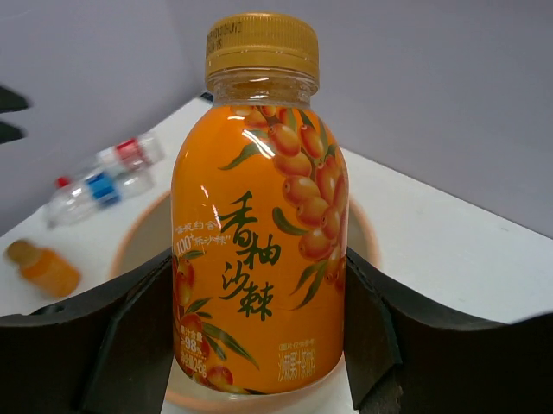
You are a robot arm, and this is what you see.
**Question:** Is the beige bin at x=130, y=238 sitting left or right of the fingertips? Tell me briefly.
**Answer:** Left!

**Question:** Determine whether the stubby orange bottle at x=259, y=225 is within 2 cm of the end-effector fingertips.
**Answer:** No.

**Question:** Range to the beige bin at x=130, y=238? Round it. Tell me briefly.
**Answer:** Looks like 33 cm.

